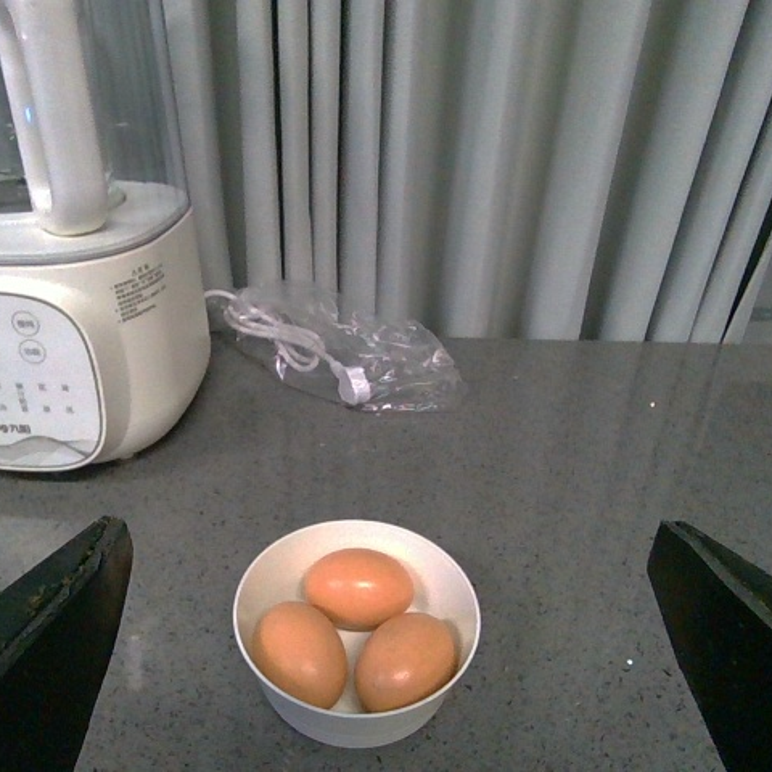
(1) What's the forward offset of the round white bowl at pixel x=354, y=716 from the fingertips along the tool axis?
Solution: 8.4 cm
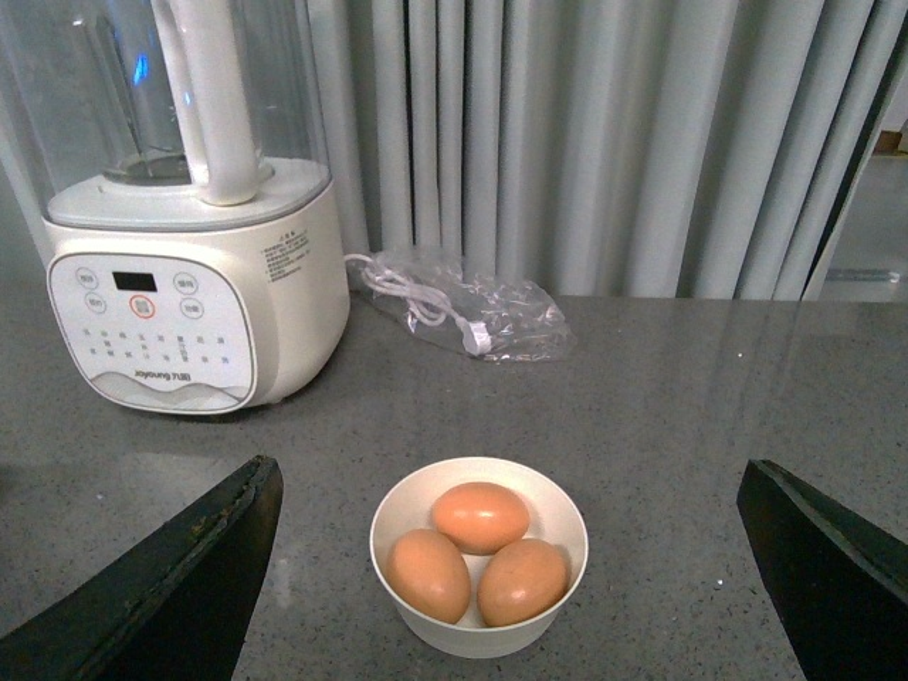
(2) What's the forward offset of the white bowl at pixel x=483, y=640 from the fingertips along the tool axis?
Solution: 8.7 cm
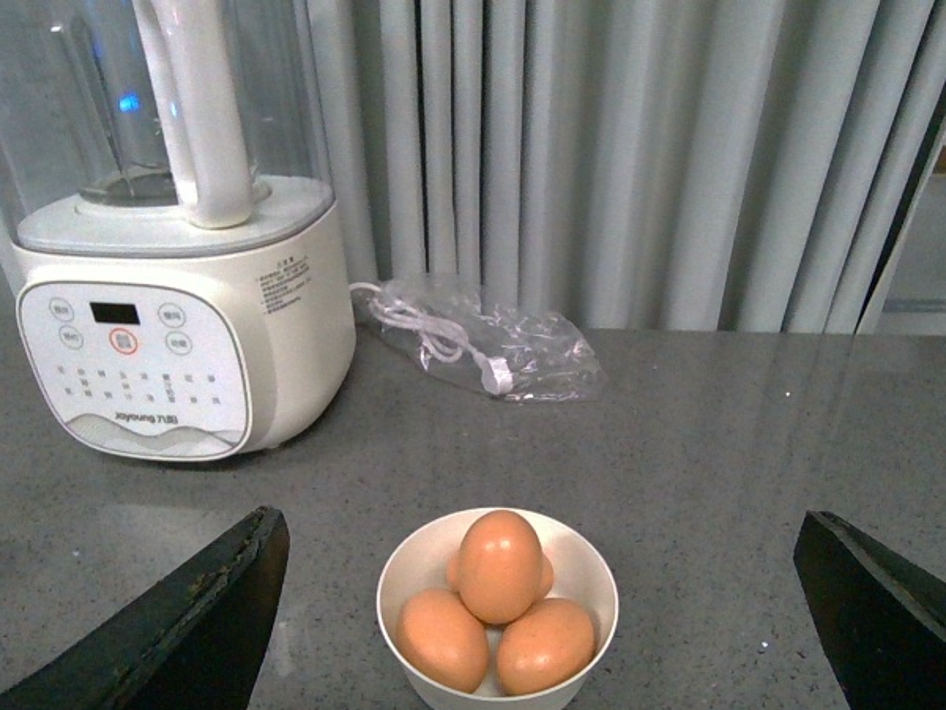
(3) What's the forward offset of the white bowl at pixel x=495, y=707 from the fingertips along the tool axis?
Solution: 8.7 cm
